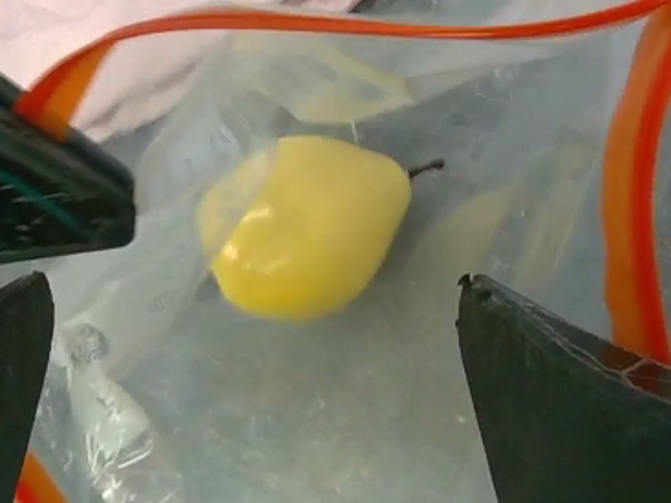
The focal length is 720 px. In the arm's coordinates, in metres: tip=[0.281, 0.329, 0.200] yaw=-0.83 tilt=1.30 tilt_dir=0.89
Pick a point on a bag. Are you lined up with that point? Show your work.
Bag: pixel (258, 467)
Spot straight below the gripper: (459, 383)
Offset right in the image ≈ -0.098 m
Offset up in the image ≈ -0.033 m
Image right, in the arm's axes = (cos(yaw), sin(yaw)) = (cos(-0.83), sin(-0.83)) = (0.675, -0.738)
Image up, in the arm's axes = (-sin(yaw), cos(yaw)) = (0.738, 0.675)
Move = offset right · image right + offset up · image up = -0.098 · (0.675, -0.738) + (-0.033) · (0.738, 0.675) = (-0.091, 0.050) m
Target = tip + move = (0.281, 0.329) + (-0.091, 0.050) = (0.190, 0.379) m
Length of the move = √((-0.091)² + 0.050²) = 0.104 m
Lined up (within 0.02 m)? 0.104 ≥ 0.02, so no
